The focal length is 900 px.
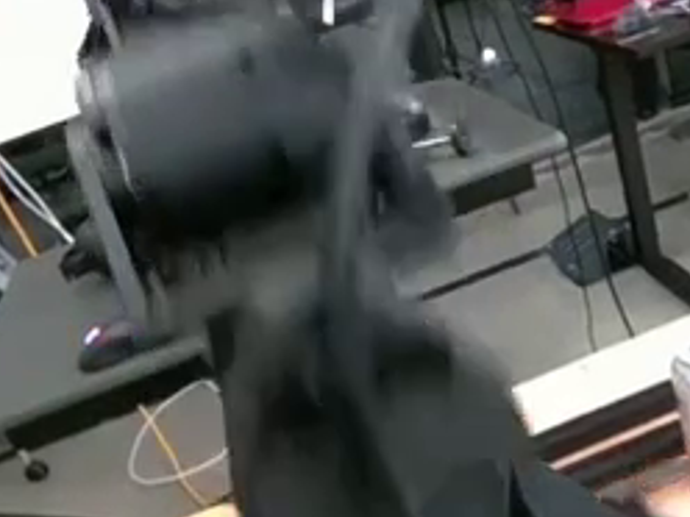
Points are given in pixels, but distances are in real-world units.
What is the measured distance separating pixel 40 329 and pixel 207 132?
3.546ft

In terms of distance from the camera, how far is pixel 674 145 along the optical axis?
3598 mm

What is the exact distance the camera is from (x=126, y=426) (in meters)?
2.969

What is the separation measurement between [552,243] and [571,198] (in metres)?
0.363

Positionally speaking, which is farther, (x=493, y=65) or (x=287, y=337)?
(x=493, y=65)

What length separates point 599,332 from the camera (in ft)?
8.237

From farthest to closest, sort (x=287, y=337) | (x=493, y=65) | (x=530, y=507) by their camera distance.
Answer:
1. (x=493, y=65)
2. (x=287, y=337)
3. (x=530, y=507)

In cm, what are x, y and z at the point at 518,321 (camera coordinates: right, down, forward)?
(53.7, 19.2, 272.1)

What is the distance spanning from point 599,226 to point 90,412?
2.258 m

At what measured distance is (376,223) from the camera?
0.743ft

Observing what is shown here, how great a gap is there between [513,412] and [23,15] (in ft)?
10.490

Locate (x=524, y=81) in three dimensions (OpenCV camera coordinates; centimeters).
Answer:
(71.3, -69.0, 355.7)

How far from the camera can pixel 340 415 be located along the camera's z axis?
17.0cm

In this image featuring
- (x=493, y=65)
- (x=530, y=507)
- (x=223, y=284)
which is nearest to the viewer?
(x=530, y=507)

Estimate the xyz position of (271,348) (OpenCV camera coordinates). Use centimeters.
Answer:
(-1.4, 1.8, 17.4)

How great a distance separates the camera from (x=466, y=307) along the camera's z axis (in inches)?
115.18

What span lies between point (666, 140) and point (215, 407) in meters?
2.117

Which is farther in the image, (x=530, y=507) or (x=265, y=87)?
(x=265, y=87)

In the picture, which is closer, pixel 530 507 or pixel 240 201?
pixel 530 507

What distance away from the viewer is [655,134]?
144.98 inches

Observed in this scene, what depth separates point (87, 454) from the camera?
9.410 feet

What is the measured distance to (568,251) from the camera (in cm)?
298.7

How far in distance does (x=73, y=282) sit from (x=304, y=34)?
3.905 feet
